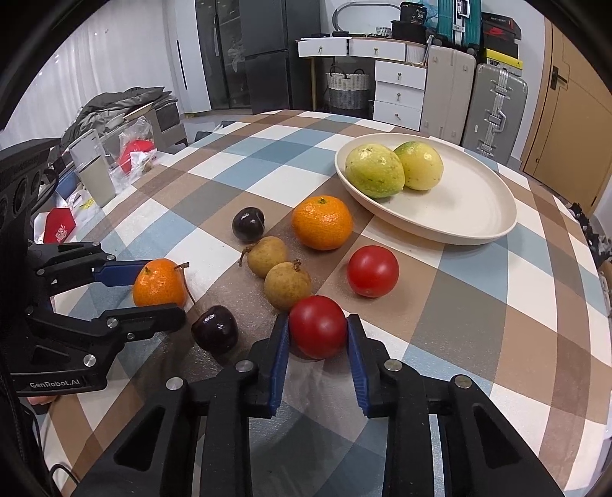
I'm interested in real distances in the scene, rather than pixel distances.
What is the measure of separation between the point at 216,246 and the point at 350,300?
0.114 metres

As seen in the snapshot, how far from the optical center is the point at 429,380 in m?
0.074

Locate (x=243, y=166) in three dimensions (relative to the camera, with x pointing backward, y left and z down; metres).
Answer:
(-0.266, 0.092, -0.124)

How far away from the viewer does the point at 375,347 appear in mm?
93

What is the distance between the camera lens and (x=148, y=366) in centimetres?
11.4

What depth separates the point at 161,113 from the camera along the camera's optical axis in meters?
1.097

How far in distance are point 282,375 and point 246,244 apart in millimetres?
116

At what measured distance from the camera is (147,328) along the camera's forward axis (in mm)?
102

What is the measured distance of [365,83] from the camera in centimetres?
131.0

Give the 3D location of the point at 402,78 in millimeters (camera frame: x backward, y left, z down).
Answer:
(-1073, -543, -1190)

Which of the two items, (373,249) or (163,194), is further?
(163,194)

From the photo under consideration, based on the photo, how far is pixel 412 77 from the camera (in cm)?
102.6

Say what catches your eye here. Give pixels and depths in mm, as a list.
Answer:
- cream plate [478,214]: 191 mm
- red tomato [318,329]: 105 mm

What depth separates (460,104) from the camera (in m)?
0.989

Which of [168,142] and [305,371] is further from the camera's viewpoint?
[168,142]

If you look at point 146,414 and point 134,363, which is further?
point 134,363

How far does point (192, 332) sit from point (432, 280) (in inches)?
6.18

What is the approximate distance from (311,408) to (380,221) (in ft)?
0.493
